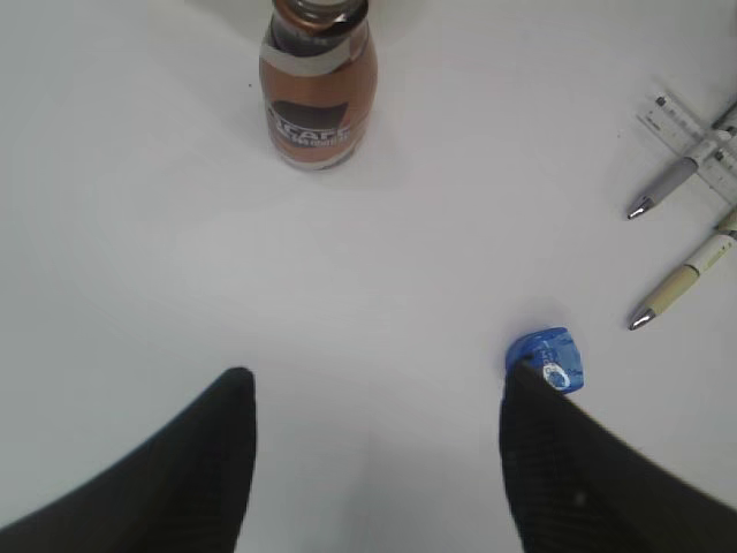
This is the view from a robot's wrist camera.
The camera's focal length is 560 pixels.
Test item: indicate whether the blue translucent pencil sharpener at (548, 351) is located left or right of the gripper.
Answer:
right
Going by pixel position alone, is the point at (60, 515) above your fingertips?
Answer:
no
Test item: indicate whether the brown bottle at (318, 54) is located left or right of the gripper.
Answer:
left
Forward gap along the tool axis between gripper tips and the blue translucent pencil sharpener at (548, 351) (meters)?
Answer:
0.179 meters
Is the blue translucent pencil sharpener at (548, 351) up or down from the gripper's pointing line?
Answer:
down
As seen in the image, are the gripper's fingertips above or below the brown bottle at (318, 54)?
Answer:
below
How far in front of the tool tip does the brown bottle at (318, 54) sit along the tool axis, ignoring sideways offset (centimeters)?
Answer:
14.0 centimeters
